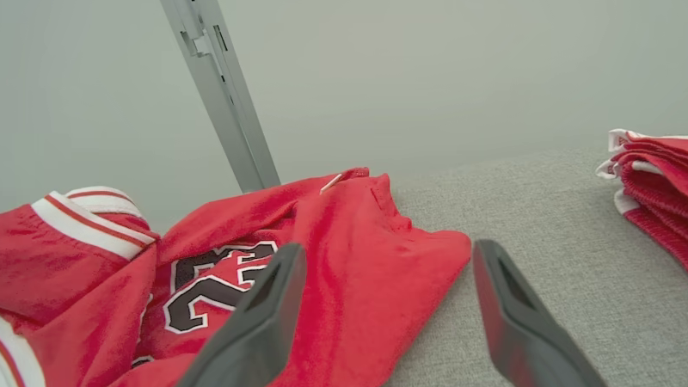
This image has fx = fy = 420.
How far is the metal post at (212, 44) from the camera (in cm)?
64.3
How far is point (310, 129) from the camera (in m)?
0.678
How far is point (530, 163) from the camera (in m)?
0.377
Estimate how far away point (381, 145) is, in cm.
68.9
